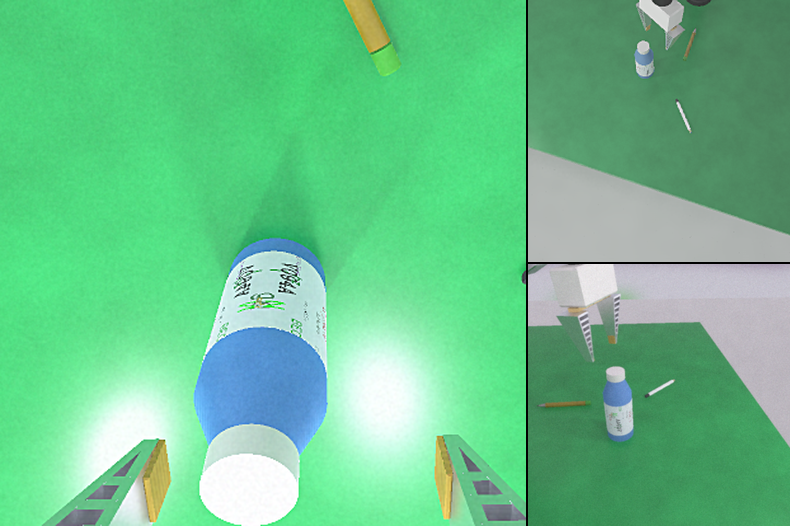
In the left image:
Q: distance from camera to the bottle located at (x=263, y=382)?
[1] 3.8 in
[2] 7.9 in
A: [2] 7.9 in
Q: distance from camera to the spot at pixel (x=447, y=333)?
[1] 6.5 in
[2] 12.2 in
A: [2] 12.2 in
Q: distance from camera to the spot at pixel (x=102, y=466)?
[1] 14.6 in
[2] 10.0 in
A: [1] 14.6 in
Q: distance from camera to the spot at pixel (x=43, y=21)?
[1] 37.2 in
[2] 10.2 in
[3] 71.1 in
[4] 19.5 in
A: [2] 10.2 in
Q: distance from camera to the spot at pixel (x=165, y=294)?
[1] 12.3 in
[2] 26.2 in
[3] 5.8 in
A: [1] 12.3 in
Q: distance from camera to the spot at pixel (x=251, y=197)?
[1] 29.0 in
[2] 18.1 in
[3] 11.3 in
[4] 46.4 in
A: [3] 11.3 in
